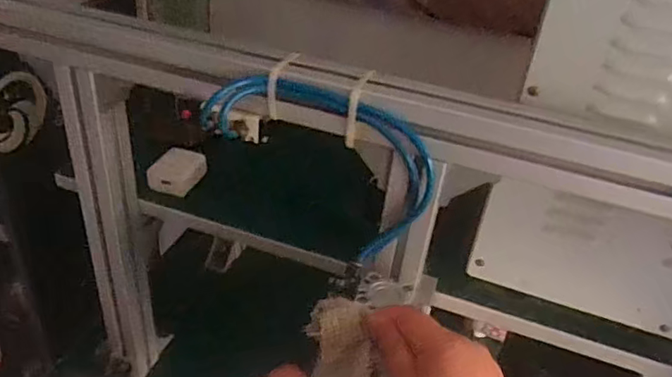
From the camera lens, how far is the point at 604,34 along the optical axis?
1.295ft

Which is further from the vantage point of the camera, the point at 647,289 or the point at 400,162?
the point at 647,289

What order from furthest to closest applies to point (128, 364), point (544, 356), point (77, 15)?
point (128, 364)
point (544, 356)
point (77, 15)

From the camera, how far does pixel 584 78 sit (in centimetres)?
41.2

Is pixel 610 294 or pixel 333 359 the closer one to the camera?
pixel 333 359

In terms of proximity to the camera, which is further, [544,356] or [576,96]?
[544,356]

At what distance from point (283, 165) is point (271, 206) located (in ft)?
0.184

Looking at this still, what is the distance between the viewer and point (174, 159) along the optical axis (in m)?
0.628

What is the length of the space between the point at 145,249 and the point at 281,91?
1.027 ft

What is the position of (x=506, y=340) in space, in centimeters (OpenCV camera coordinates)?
(16.2, 14.5, 53.7)

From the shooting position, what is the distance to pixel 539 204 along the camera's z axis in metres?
0.475

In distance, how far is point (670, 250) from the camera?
0.453 meters

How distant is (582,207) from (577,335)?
0.133 m

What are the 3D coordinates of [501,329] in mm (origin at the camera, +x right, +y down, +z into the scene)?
(156, 132, 531)

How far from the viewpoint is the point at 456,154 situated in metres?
0.409

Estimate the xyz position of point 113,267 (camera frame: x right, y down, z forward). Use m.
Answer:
(-0.245, 0.087, 0.615)

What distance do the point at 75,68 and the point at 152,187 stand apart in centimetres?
17.0

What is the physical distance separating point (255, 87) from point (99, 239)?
0.288m

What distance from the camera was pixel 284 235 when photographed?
28.99 inches

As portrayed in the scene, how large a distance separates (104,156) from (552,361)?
0.463 m

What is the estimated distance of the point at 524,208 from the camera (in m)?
0.483

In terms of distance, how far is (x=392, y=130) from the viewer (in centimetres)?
41.0

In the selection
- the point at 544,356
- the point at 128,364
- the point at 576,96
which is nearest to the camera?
the point at 576,96
